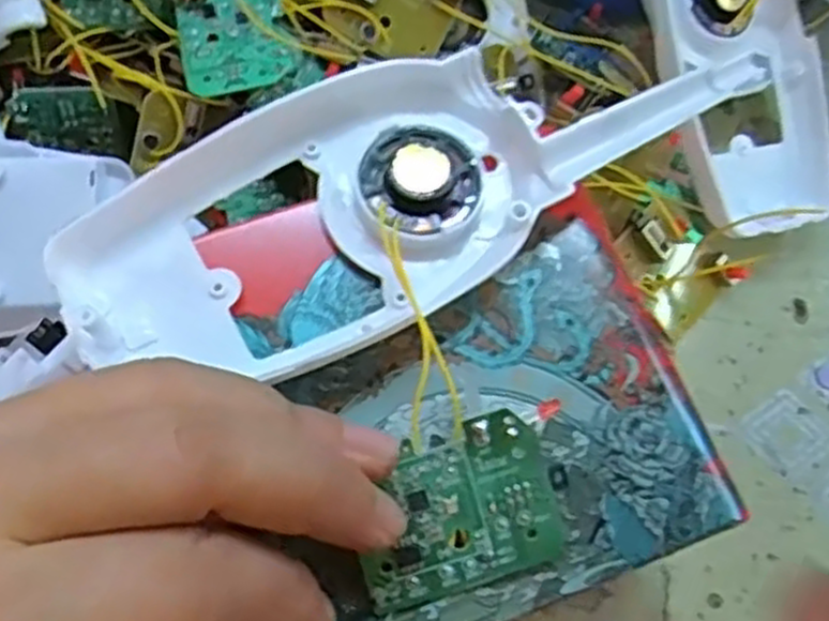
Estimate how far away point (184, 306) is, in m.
0.193
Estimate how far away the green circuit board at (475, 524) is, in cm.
17.5
